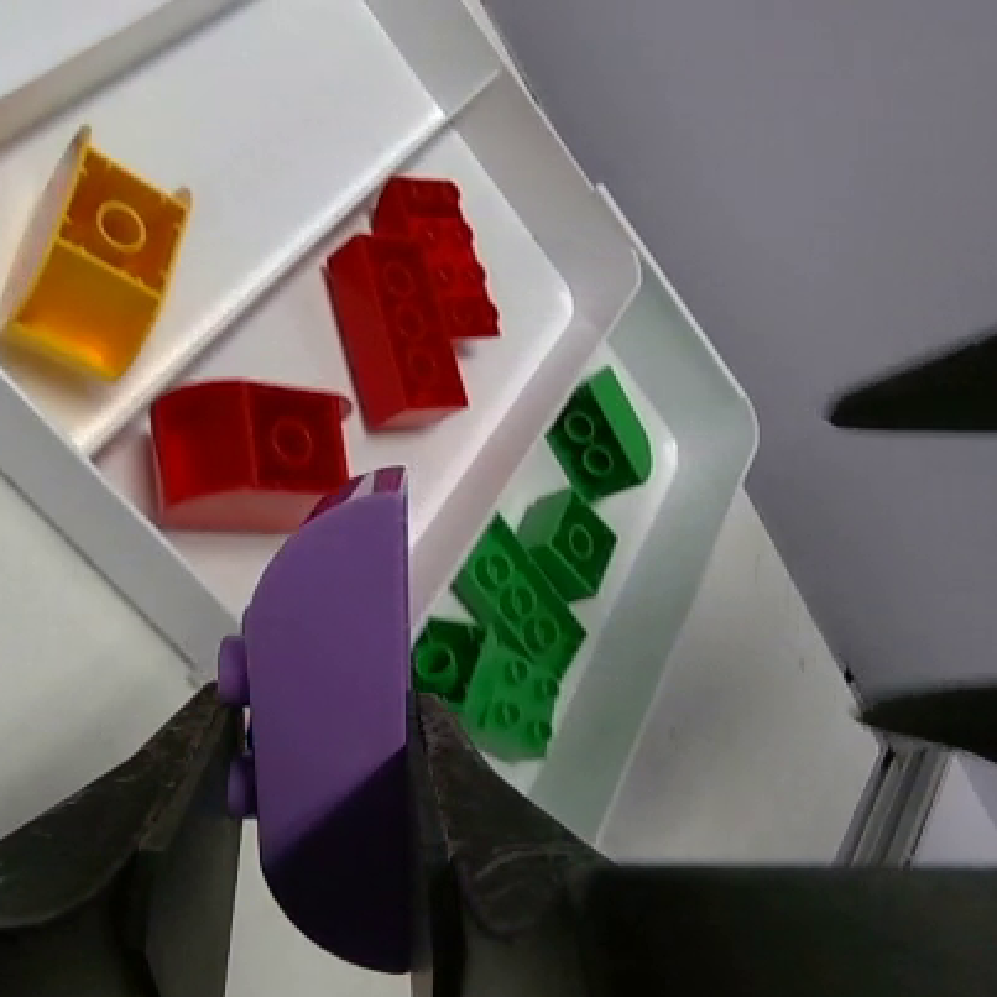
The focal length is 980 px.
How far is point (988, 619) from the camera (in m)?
0.530
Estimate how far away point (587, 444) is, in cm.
40.7
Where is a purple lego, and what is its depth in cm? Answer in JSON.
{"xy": [320, 644], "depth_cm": 11.8}
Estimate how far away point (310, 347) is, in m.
0.336
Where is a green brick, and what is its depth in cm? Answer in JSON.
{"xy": [562, 533], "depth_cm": 37.3}
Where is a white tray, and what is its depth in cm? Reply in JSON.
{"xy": [288, 105], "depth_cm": 35.3}
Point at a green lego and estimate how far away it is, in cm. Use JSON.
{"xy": [602, 446], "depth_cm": 39.8}
